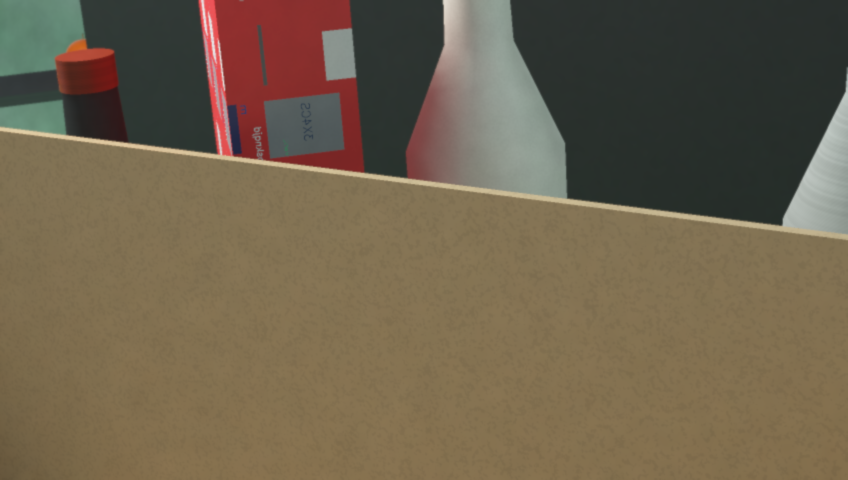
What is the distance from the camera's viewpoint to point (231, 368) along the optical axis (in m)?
0.594

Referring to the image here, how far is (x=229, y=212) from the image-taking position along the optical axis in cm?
56.5

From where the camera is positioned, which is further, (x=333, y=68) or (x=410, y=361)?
(x=333, y=68)

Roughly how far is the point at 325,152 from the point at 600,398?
170 mm

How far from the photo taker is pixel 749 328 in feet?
1.485

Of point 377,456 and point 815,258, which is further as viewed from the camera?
point 377,456

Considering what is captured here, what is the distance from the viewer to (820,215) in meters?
0.517

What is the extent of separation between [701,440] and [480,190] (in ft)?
0.377

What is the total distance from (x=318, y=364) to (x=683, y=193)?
46.1 cm

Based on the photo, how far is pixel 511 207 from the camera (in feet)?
1.603

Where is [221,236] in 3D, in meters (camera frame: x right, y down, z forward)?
(-0.083, -0.001, 0.572)

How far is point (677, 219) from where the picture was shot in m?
0.454

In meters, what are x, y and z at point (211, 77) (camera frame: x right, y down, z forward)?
(-0.108, -0.082, 0.711)

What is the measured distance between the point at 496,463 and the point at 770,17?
462 millimetres

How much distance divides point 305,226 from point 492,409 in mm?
101

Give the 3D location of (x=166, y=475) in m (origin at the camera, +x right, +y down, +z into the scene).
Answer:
(-0.118, 0.108, 0.641)

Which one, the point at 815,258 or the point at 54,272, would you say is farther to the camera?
the point at 54,272

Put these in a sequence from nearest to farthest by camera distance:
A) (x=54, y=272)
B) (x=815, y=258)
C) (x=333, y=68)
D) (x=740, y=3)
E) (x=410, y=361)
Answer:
(x=815, y=258)
(x=410, y=361)
(x=333, y=68)
(x=54, y=272)
(x=740, y=3)

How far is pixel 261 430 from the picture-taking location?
59.6 centimetres

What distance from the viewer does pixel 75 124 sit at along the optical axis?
719 millimetres

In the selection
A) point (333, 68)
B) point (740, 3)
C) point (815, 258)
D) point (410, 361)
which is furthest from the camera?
point (740, 3)

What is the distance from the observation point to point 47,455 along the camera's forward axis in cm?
68.7

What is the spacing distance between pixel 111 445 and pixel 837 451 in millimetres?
348
